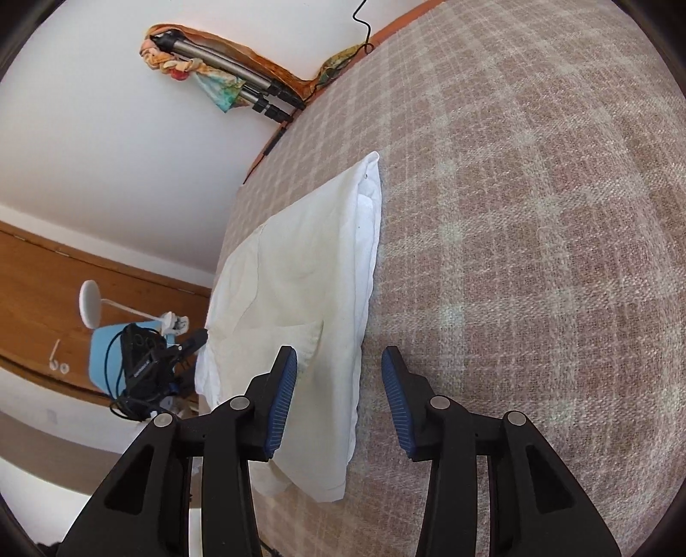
The distance from the camera to the blanket seen at (535, 257) is 8 centimeters.
The distance from the camera to the point at (118, 240) is 112 centimeters.
The distance from the camera to the point at (209, 199) is 76 centimeters.
The distance from the camera to the point at (369, 287) is 14 centimeters.
The distance from the camera to the point at (225, 256) is 47 centimeters.
